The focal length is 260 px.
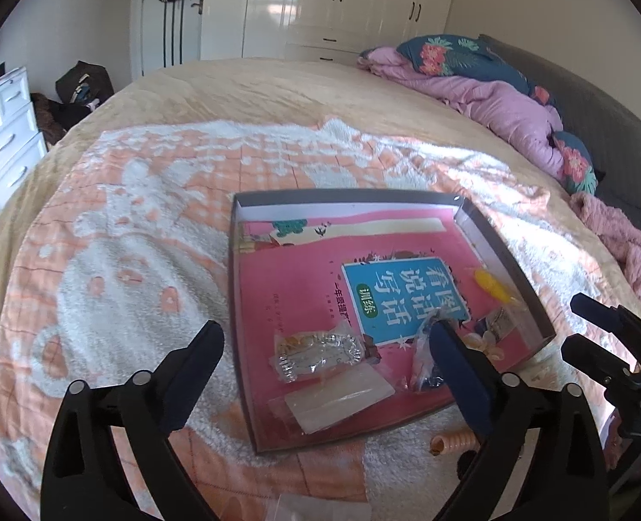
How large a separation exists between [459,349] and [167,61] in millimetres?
3469

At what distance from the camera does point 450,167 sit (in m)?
0.430

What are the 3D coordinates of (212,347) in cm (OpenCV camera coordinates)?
(-4.3, 3.5, 9.4)

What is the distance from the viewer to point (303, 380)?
6.75 inches

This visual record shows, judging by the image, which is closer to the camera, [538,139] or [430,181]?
[430,181]

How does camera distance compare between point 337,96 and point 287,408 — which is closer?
point 287,408

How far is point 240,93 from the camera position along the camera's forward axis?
60.4 cm

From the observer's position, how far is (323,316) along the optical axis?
0.216m

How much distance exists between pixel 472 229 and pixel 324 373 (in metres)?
0.278

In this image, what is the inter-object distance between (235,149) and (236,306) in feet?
0.948

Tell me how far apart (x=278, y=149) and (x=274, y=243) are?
209 mm

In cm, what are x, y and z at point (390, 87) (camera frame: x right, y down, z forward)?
(32.6, -81.4, 101.3)

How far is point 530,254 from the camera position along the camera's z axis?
329 mm

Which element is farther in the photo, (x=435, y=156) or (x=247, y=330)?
(x=435, y=156)

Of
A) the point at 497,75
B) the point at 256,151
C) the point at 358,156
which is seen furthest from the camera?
the point at 497,75

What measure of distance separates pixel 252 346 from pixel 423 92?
143.4 cm

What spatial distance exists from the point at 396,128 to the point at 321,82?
1.507 feet

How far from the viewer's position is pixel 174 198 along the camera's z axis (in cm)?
27.7

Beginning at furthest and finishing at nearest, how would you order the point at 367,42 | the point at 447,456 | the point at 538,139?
1. the point at 367,42
2. the point at 538,139
3. the point at 447,456

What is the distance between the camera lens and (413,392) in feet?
0.592

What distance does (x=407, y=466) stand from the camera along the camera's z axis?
0.142 meters

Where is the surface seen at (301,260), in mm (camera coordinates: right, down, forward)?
(-18, 0, 250)

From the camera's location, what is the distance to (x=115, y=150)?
0.338 meters
